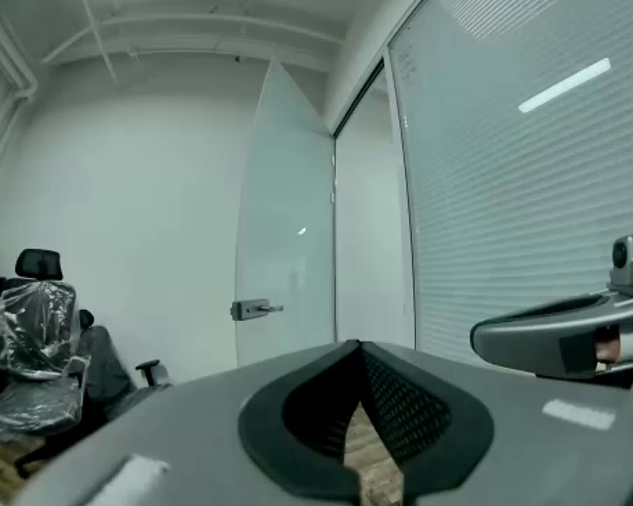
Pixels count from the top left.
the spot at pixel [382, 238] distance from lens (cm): 97
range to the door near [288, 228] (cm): 107
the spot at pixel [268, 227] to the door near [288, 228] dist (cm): 15
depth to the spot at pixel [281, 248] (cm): 101
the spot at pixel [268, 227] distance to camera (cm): 94
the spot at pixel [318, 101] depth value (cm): 180
